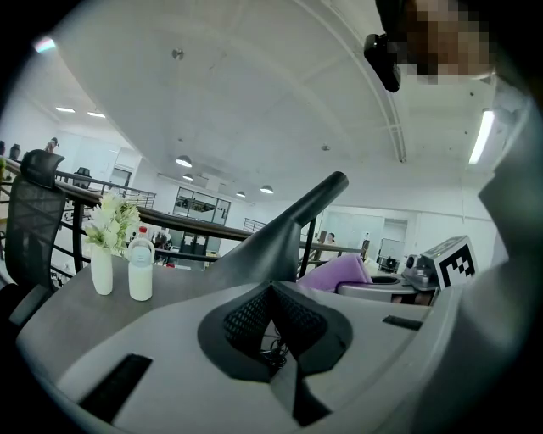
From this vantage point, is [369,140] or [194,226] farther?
[369,140]

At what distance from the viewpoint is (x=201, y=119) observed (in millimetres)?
2634

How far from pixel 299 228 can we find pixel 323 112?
306.5 cm

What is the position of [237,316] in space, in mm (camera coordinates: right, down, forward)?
(-21, 61, 64)

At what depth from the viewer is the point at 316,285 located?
0.552 feet

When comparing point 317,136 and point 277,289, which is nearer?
point 277,289

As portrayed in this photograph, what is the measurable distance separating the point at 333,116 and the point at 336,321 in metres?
3.249

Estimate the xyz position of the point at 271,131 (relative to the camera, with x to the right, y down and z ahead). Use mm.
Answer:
(-27, -2260, 3071)

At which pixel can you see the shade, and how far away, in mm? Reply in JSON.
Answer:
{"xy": [288, 225], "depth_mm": 205}

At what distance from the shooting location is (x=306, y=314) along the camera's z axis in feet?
0.215

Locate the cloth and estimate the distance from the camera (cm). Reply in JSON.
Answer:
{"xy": [335, 274], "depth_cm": 16.0}

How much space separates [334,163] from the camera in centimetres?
356.1

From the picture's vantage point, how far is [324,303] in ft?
0.231

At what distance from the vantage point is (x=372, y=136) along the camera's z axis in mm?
2206

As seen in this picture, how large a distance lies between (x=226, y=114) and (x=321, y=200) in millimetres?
3658

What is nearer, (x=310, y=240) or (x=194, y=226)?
(x=310, y=240)

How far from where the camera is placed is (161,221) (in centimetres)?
58.5

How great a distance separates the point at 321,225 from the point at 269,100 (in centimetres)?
489.4

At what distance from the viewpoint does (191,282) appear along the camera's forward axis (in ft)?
1.670
